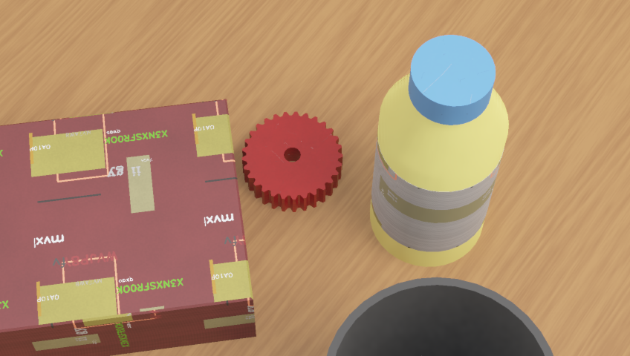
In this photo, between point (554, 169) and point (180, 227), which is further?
point (554, 169)

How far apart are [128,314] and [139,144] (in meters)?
0.074

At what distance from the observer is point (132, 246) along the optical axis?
0.519m

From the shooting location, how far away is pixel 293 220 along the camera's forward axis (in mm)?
570

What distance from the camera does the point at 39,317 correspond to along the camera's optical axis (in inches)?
19.89

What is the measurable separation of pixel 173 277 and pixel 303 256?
7.0 centimetres

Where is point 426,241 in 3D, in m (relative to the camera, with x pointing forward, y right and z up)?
(0.539, 0.045, -0.026)

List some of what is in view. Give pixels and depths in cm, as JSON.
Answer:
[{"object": "gear", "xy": [288, 176], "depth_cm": 56.7}]

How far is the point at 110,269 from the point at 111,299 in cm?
1.3

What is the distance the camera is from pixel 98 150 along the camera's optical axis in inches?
21.25

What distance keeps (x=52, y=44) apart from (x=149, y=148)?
0.334 ft

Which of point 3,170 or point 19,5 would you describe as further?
point 19,5

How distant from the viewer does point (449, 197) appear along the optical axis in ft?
1.655

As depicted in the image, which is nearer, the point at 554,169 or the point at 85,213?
the point at 85,213

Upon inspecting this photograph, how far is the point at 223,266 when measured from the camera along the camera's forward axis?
0.516m

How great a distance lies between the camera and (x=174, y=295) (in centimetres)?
51.0

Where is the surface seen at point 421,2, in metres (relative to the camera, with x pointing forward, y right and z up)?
(0.624, 0.050, 0.082)

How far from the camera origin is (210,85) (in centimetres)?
60.2
